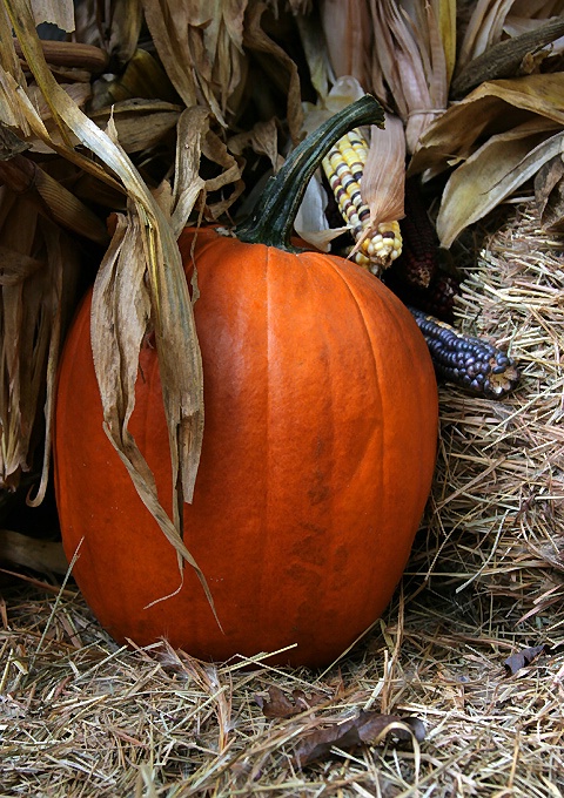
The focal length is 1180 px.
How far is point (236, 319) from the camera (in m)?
0.937
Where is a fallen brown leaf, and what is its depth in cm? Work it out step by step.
Pixel: (356, 735)
Opposite edges: (296, 749), (421, 721)
Apparent size = √((421 - 296)² + (749 - 721)²) = 128 px
Real size ≈ 8.9 cm
Depth = focal length × real size / apparent size = 1180 × 8.9 / 128 = 82.0 cm
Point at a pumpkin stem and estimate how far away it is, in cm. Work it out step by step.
Pixel: (300, 176)
Opposite edges: (248, 243), (368, 94)
Apparent size = √((368 - 248)² + (243 - 94)²) = 191 px
Real size ≈ 16.4 cm
Depth = focal length × real size / apparent size = 1180 × 16.4 / 191 = 101.3 cm
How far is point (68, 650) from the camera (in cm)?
100.0
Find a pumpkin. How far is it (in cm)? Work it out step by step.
Pixel: (262, 460)
Opposite edges: (174, 643), (350, 263)
Apparent size = √((350 - 174)² + (643 - 263)²) = 419 px
Real size ≈ 33.7 cm
Depth = focal length × real size / apparent size = 1180 × 33.7 / 419 = 94.9 cm
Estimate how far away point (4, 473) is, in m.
1.028
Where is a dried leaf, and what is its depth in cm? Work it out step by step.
Pixel: (122, 366)
Opposite edges: (119, 215), (161, 599)
Apparent size = √((161 - 119)² + (599 - 215)²) = 386 px
Real size ≈ 29.5 cm
Depth = focal length × real size / apparent size = 1180 × 29.5 / 386 = 90.2 cm
